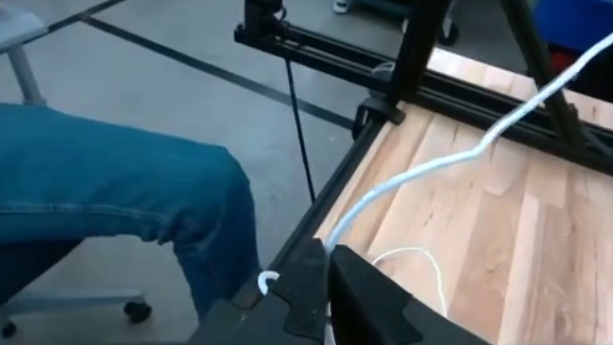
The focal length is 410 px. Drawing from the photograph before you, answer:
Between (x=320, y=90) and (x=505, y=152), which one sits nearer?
(x=505, y=152)

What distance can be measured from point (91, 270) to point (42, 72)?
113.3cm

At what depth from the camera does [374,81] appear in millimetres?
580

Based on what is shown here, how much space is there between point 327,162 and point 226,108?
510 millimetres

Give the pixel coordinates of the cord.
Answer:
(350, 217)

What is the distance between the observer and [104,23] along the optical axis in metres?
2.127

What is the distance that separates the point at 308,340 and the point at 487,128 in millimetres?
552

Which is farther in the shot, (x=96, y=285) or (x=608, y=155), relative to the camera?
(x=96, y=285)

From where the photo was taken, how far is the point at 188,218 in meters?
0.531

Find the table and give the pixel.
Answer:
(487, 145)

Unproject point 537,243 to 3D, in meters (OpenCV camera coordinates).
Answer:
(0.239, 0.074, 0.423)

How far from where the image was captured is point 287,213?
1359 millimetres

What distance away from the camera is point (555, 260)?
0.410 m

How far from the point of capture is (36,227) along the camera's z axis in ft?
1.829

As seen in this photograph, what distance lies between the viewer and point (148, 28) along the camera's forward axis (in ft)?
6.995

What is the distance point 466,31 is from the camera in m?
2.363

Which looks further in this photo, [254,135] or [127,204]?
[254,135]

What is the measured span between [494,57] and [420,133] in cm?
193.6

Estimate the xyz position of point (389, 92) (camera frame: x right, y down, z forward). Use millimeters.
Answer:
(115, -111, 576)
